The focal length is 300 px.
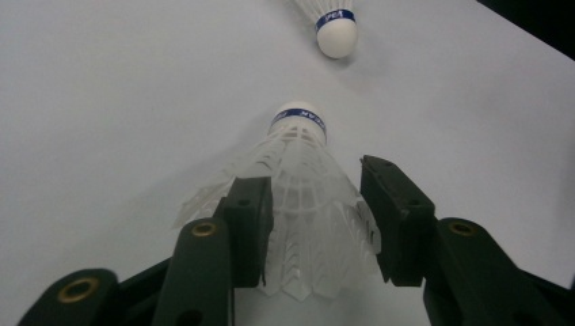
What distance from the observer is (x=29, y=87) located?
0.128m

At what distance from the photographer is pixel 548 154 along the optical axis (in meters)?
0.201

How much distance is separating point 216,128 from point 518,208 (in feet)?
0.571

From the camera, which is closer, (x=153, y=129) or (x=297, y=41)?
(x=153, y=129)

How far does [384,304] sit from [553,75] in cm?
28.3

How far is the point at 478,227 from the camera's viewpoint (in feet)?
0.229

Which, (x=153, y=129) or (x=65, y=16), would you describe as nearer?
(x=153, y=129)

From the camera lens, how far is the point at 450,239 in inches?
2.57

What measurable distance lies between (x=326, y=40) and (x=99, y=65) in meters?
0.125

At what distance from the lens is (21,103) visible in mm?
123

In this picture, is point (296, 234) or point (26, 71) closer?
point (296, 234)

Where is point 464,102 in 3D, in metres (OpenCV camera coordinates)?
(0.126, -0.043, 0.208)

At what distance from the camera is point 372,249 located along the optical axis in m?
0.091

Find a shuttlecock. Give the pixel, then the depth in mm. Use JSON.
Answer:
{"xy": [299, 184], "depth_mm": 106}

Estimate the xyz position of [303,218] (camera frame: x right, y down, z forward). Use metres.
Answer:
(0.005, 0.019, 0.102)

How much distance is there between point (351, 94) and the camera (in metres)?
0.182

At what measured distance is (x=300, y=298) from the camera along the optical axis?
11.1 cm

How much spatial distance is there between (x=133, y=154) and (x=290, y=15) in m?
0.149
